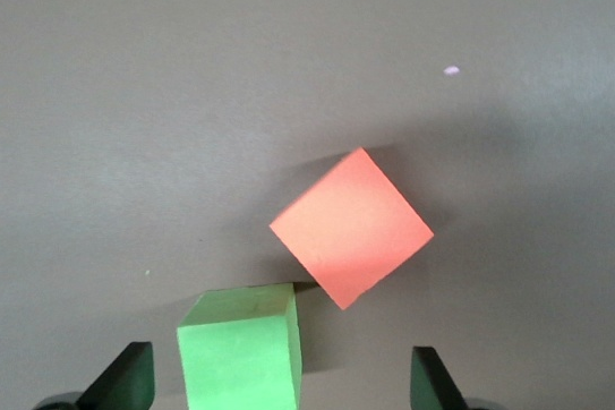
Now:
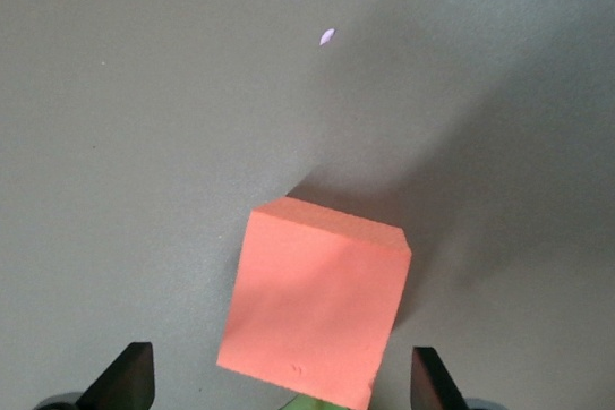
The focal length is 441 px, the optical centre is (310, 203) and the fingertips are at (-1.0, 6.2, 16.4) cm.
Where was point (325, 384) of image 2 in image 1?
[331, 278]
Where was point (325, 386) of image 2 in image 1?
[329, 280]
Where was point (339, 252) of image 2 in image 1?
[394, 208]
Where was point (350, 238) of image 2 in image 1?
[406, 205]
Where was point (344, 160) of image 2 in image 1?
[408, 154]
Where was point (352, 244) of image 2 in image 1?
[405, 209]
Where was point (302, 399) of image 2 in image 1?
[277, 287]
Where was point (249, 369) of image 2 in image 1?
[289, 242]
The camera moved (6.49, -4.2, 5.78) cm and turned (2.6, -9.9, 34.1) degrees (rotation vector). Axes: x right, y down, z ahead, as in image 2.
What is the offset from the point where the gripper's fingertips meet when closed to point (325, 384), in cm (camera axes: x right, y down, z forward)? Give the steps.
Match in image 1: (331, 278)
Lens distortion: small
Without the rotation = (331, 278) rotated by (-2.6, 9.9, -34.1) degrees = (451, 252)
Parallax in y = 252 - 384 = -132 px
Pixels from centre = 252 - 203 = 49 px
Depth = (focal length * move down - pixels from centre * move ahead) / parallax = (441 * (-4.2) - 49 * 5.78) / (-132) = (-1852.2 - 283.22) / (-132) = -2135.42 / (-132) = 16.2 cm
Right of the camera = (x - centre x) * depth / focal length = (325 - 310) * 16.2 / 441 = 0.6 cm
Down from the camera = (y - centre y) * depth / focal length = (384 - 203) * 16.2 / 441 = 6.6 cm
Offset = (right, down, depth) - fingertips = (0.6, 6.6, 16.2) - (-1.0, 6.2, 16.4) = (1.6, 0.4, -0.2) cm
Is that point where the fingertips would close? yes
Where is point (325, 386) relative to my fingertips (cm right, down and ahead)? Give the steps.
Match in image 1: (329, 280)
Lens distortion: small
Without the rotation = (329, 280) rotated by (-2.6, 9.9, -34.1) degrees = (451, 255)
Parallax in y = 255 - 386 = -131 px
Pixels from centre = 255 - 203 = 52 px
Depth = (focal length * move down - pixels from centre * move ahead) / parallax = (441 * (-4.2) - 52 * 5.78) / (-131) = (-1852.2 - 300.56) / (-131) = -2152.76 / (-131) = 16.4 cm
Right of the camera = (x - centre x) * depth / focal length = (325 - 310) * 16.4 / 441 = 0.6 cm
Down from the camera = (y - centre y) * depth / focal length = (386 - 203) * 16.4 / 441 = 6.8 cm
Offset = (right, down, depth) - fingertips = (0.6, 6.8, 16.4) - (-1.0, 6.2, 16.4) = (1.6, 0.6, 0.0) cm
Is that point where the fingertips would close? yes
